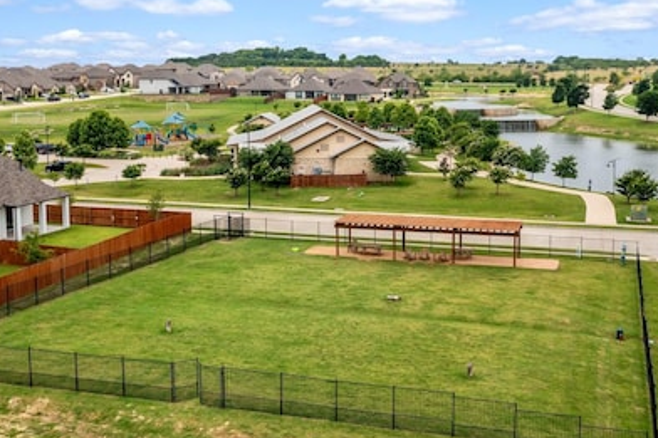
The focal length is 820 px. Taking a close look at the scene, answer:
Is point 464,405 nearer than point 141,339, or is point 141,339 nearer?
point 464,405

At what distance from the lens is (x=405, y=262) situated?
47.1 m

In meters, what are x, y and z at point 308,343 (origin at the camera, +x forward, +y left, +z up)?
(32.58, 0.81, -4.88)

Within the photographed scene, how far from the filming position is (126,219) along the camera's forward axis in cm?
5768

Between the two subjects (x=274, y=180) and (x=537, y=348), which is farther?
(x=274, y=180)

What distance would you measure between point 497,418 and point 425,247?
2557 centimetres

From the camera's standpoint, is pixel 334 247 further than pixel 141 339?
Yes

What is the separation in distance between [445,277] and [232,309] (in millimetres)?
12117

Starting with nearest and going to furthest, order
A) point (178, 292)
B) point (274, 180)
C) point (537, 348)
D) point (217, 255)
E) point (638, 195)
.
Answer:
point (537, 348) < point (178, 292) < point (217, 255) < point (638, 195) < point (274, 180)

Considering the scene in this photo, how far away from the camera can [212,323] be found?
3545 centimetres

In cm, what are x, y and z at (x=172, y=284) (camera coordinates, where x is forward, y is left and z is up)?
(4212, 794, -330)

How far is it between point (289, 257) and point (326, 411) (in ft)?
75.4

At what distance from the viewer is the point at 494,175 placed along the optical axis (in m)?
67.5

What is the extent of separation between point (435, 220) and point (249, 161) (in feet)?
78.3

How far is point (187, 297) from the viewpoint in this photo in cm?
3953

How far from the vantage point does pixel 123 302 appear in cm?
3877

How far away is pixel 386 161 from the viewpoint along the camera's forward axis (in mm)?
72949

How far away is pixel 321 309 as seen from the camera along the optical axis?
3741cm

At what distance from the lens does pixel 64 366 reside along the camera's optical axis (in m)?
29.8

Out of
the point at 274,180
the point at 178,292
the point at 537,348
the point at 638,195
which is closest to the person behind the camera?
the point at 537,348

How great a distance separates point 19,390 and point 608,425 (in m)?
19.1

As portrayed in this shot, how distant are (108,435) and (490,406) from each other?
11669 millimetres

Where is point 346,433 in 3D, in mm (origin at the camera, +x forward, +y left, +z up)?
(24235, -527, -6262)
